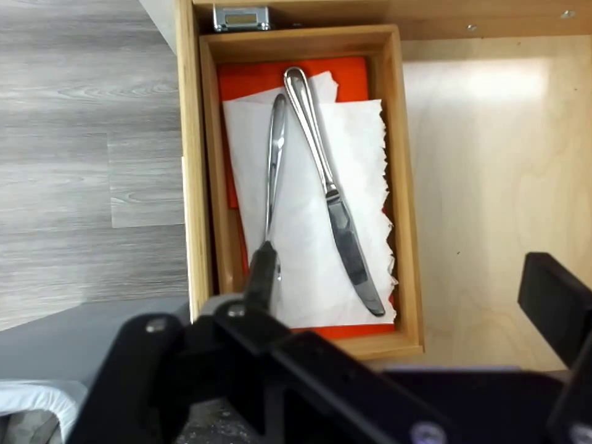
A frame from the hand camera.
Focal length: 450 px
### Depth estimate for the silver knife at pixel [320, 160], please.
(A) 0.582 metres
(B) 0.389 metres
B

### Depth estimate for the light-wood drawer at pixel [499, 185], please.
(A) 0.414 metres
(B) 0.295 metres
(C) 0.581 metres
A

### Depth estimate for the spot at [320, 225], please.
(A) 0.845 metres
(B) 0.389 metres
B

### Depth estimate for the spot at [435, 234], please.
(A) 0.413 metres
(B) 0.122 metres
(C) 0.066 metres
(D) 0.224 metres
A

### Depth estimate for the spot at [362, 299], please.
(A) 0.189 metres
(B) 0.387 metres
B

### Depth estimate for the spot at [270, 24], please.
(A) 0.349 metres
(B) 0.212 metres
A

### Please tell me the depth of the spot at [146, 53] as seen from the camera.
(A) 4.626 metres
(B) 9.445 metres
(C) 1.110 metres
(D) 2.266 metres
C

